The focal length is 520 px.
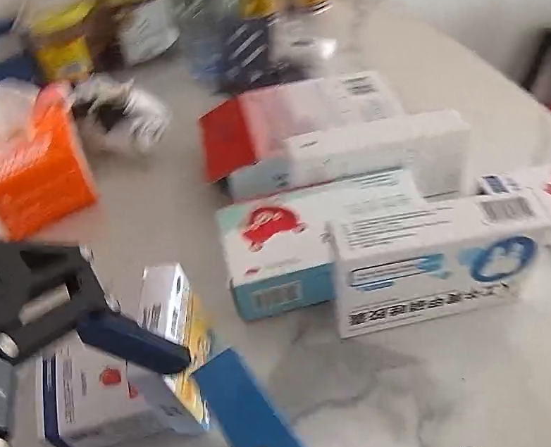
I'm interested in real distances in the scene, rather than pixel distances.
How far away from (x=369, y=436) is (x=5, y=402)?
8.28 inches

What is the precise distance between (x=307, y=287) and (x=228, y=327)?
60 millimetres

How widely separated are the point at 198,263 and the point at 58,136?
0.163 m

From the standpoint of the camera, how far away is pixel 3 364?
163 millimetres

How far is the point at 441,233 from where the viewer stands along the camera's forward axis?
0.286 metres

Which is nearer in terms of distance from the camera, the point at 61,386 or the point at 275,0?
the point at 61,386

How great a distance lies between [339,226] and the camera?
29.4cm

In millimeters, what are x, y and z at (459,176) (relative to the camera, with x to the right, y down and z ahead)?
(146, -42, 413)

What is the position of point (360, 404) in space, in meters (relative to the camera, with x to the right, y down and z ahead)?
(0.050, 0.108, 0.302)

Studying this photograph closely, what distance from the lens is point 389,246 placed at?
0.931 ft

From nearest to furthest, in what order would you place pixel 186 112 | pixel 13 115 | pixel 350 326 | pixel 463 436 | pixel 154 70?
pixel 463 436
pixel 350 326
pixel 13 115
pixel 186 112
pixel 154 70

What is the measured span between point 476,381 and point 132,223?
0.295 metres

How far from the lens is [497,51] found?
36.30 inches

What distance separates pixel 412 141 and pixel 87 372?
273 millimetres

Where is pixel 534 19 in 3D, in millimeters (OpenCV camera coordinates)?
(470, -421, 886)

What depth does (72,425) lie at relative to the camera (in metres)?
0.285

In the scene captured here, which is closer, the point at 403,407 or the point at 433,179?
the point at 403,407

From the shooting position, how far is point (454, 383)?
304 millimetres

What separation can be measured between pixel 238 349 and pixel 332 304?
0.072 metres

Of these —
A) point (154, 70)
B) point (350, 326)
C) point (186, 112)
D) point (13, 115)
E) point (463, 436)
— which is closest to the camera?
point (463, 436)

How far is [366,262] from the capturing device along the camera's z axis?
0.939 ft

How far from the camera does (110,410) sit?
0.942ft

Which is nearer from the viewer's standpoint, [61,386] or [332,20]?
[61,386]
